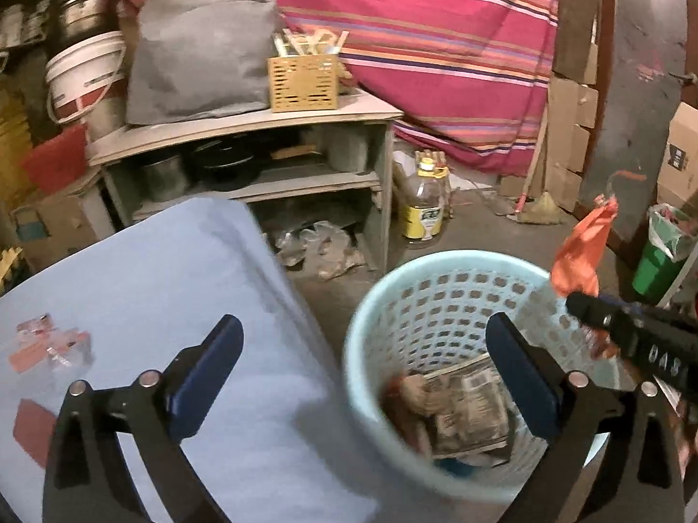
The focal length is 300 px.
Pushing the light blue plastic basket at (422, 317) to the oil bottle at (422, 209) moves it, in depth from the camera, farther
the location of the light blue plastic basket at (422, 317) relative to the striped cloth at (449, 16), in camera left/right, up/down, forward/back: 24 centimetres to the left, 88 centimetres down and 49 centimetres back
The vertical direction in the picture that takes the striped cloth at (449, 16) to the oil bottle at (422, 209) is down.
